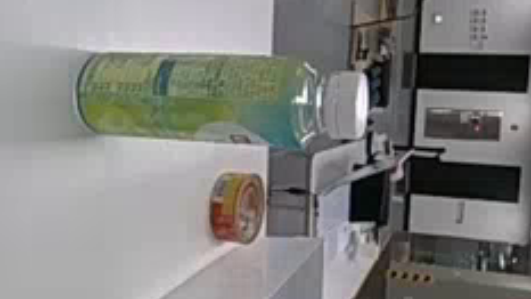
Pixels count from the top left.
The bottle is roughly fifty-two millimetres across.
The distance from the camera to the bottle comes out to two hundred eighty-five millimetres.
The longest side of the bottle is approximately one hundred eighty-six millimetres.
